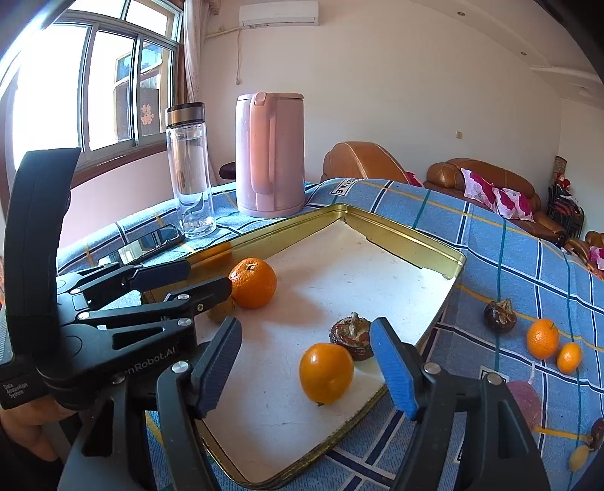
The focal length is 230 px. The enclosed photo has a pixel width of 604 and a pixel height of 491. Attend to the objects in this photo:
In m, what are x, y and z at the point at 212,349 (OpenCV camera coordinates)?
(-0.037, 0.036, 0.084)

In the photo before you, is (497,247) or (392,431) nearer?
(392,431)

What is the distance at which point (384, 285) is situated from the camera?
0.798 ft

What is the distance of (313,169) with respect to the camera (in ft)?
7.728

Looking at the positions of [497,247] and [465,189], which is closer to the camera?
[497,247]

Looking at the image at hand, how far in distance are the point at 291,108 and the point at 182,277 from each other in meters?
0.313

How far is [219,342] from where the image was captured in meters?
0.090

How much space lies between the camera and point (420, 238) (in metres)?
0.255

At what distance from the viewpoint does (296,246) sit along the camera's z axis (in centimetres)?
29.6

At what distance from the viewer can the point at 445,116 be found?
189.8 centimetres

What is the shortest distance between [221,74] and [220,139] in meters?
0.768

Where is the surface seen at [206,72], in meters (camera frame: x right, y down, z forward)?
(-1.039, -1.991, 1.687)

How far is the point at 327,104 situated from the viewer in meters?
1.964

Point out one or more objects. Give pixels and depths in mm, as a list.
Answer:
- gold-rimmed tray (415, 234): 259 mm
- brown husked fruit (351, 336): 160 mm
- small green-brown fruit (221, 311): 188 mm
- smaller orange (327, 372): 126 mm

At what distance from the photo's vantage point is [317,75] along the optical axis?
1787 mm

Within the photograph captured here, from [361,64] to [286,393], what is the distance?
266.6 cm

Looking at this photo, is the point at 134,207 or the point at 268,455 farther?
the point at 134,207

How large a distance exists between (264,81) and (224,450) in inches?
102.58
